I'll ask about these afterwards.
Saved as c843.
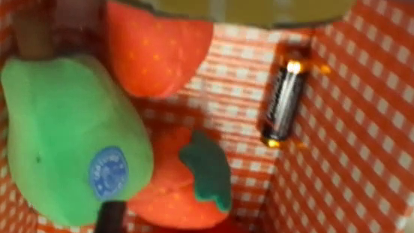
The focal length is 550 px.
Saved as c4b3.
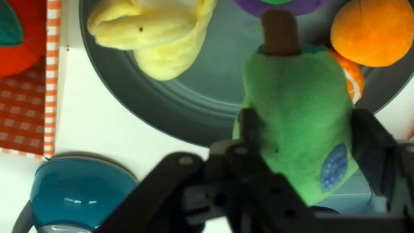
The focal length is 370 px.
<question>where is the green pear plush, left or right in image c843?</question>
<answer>Left.</answer>
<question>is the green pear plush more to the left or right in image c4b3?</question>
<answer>Right.</answer>
